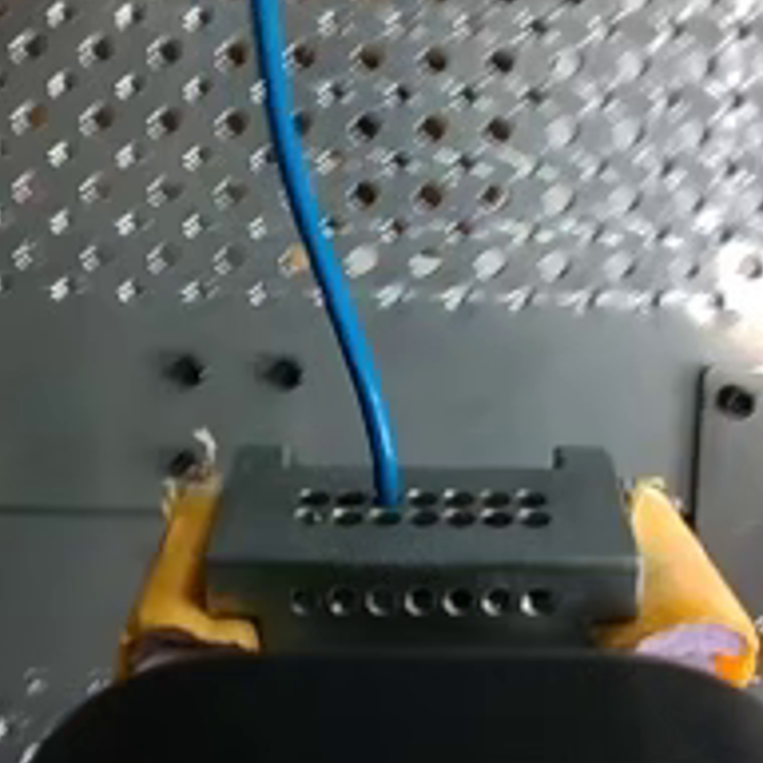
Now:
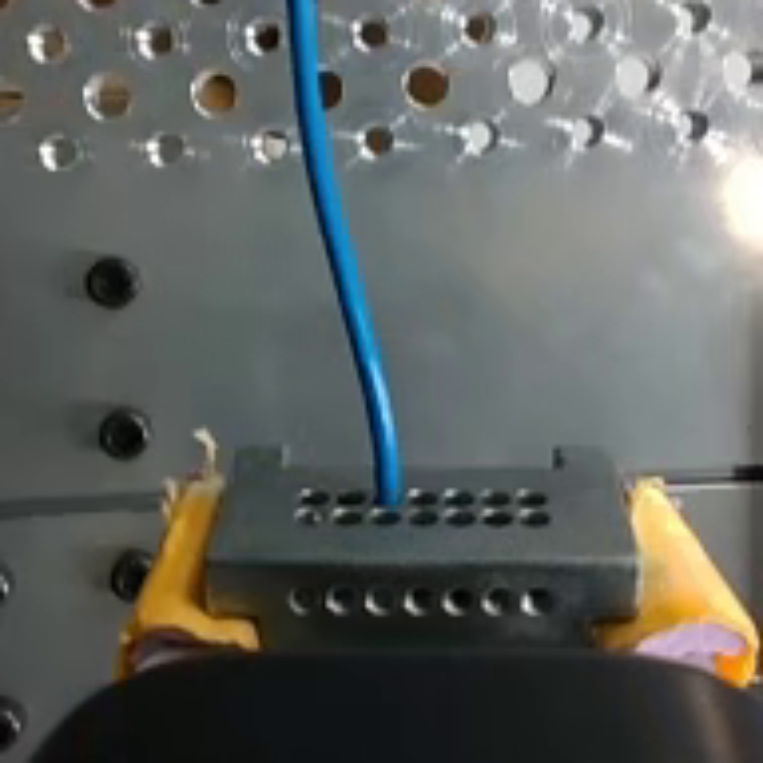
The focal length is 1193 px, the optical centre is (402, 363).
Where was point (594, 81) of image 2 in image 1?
[591, 269]
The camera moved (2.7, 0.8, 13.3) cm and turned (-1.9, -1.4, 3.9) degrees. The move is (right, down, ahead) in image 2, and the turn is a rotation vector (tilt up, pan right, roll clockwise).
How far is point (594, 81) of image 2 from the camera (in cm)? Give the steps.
Same point in image 1: (591, 269)
Lens distortion: small
With the camera's turn undone = (591, 269) rotated by (1.9, 1.4, -3.9) degrees = (613, 215)
Parallax in y = 215 - 81 = 134 px
Pixels from centre = 215 - 363 = -148 px
Depth = (focal length * move down - pixels from centre * move ahead) / parallax = (1193 * 0.8 - (-148) * 13.3) / 134 = (954.4 - (-1968.4)) / 134 = 2922.8 / 134 = 21.8 cm
